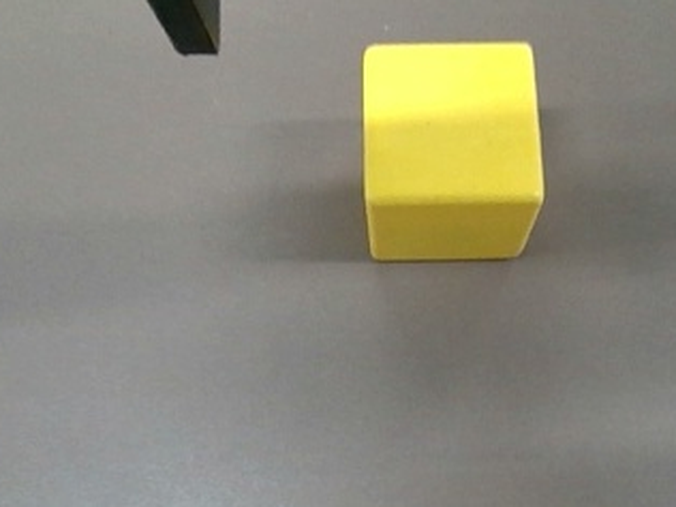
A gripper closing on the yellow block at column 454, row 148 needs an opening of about 50 mm.
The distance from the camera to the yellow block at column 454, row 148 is 229 mm.
